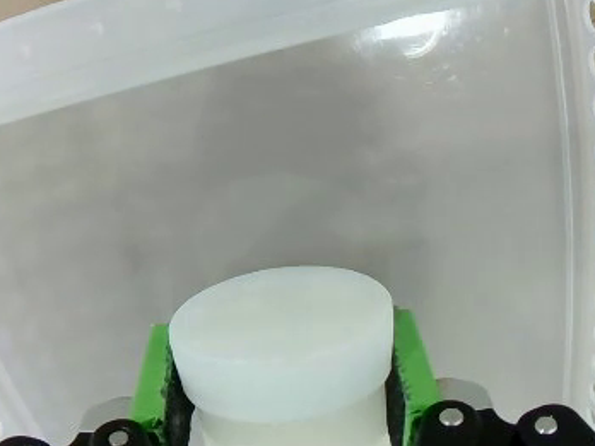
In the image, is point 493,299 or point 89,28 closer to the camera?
point 89,28

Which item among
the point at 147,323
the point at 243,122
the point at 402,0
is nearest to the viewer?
the point at 402,0

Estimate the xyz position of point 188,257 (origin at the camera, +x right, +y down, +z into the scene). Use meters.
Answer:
(-0.029, 0.009, 0.167)

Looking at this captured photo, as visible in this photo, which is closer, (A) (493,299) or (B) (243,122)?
(B) (243,122)

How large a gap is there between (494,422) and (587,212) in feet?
0.254

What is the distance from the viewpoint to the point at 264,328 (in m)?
0.132

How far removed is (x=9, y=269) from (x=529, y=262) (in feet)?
0.496

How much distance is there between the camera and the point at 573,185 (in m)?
0.162

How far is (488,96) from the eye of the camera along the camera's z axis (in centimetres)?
15.1

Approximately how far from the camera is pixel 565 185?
0.534 feet

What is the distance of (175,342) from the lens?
0.134m

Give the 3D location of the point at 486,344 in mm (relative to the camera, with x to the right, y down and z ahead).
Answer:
(59, 38, 187)

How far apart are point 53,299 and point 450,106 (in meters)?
0.123

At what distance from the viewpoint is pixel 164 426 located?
0.116m

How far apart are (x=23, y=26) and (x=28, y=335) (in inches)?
5.15

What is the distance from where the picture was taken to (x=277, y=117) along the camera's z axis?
151 mm

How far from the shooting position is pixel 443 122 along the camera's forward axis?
0.154m

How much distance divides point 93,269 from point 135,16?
112mm

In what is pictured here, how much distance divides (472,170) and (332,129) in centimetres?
4.0

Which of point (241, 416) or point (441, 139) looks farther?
point (441, 139)

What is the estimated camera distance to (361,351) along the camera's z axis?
0.128 meters

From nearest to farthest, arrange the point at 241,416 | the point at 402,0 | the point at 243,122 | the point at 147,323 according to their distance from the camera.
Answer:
the point at 402,0, the point at 241,416, the point at 243,122, the point at 147,323

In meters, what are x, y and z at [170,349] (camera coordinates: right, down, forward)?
(-0.030, 0.030, 0.142)
